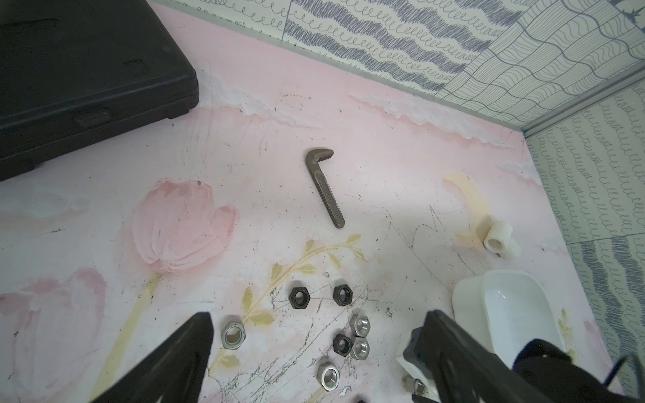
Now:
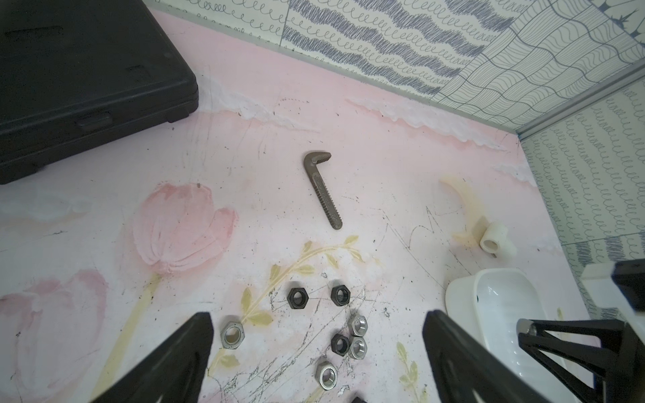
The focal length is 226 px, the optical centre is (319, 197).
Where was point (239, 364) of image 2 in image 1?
[240, 364]
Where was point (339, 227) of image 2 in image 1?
[341, 225]
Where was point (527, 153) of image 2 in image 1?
[532, 151]
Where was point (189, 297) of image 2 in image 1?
[189, 296]
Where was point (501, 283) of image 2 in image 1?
[505, 283]
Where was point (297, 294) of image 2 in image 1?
[299, 294]
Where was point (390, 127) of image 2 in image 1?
[393, 123]
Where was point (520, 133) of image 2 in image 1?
[525, 130]
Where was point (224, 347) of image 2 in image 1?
[224, 347]
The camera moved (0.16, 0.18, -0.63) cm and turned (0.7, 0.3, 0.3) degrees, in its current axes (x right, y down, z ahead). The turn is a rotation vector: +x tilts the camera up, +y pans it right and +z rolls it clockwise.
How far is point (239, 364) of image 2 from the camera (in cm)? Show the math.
Match in image 1: (240, 364)
Lens distortion: small, but non-square pixels can throw off triangulation
Depth by eye ≈ 27.1 cm
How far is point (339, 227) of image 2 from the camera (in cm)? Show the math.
Match in image 1: (341, 225)
Lens distortion: small
With the camera's turn undone = (341, 225) rotated by (-0.7, -0.3, -0.3) degrees = (340, 228)
Disparity in x = 340 - 339 = 1 px, too small to triangulate
Depth by eye ≈ 37.9 cm
